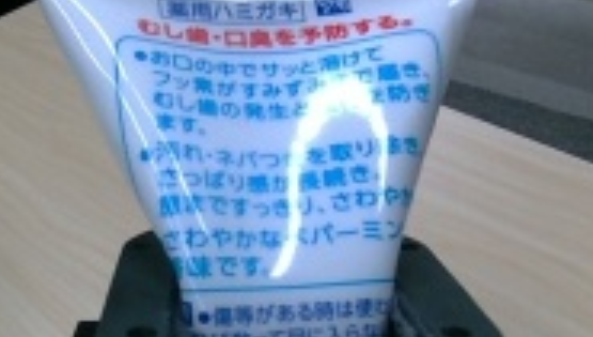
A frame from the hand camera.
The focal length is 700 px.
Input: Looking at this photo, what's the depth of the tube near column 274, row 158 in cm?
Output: 8.7
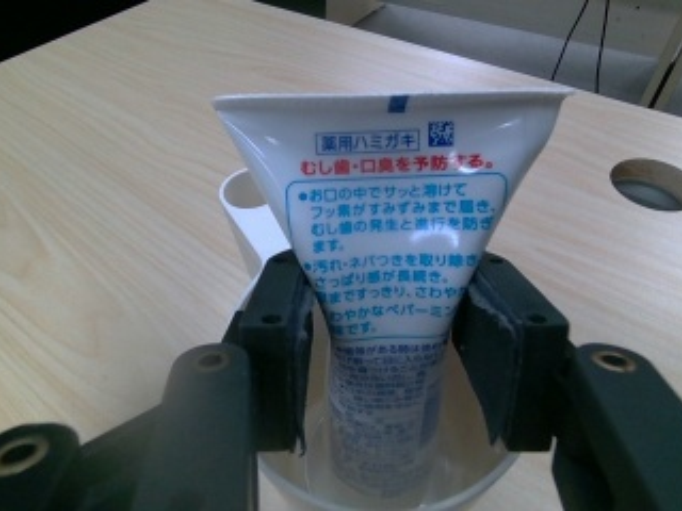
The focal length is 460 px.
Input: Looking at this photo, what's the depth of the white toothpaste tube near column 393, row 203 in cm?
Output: 8.3
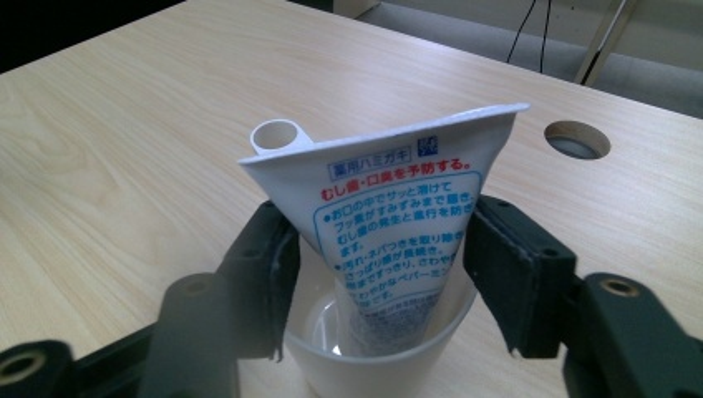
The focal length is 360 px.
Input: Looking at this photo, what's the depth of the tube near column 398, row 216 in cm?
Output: 8.8
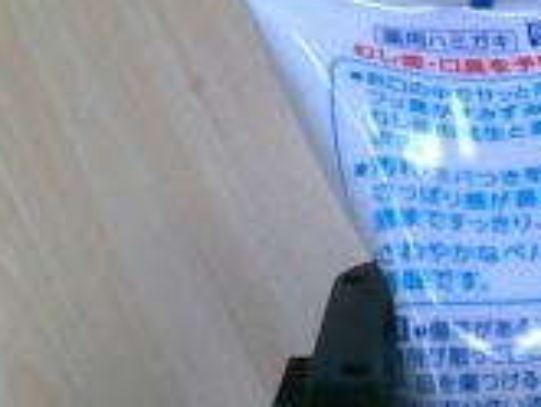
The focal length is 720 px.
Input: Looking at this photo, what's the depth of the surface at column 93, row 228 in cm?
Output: 22.2
